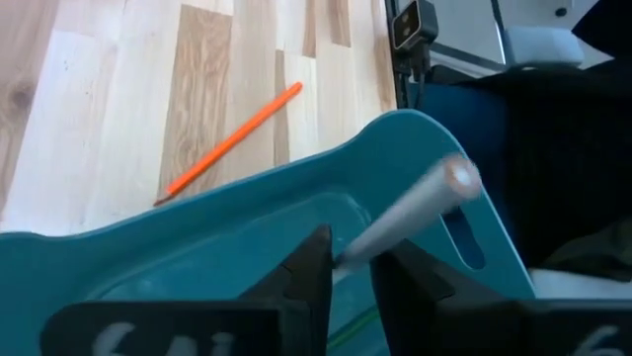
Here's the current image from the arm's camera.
Q: Is the strip of image to the left of the orange pencil located at (179,184) wider than the strip to its right?
A: No.
Q: Would you disagree or agree with calling it a mistake to say the orange pencil located at (179,184) is right of the gripper from the camera's view?
A: Agree.
Q: To get the teal tray located at (196,248) out of the picture by the shortest sideways route, do I slide it left or right?
A: Left.
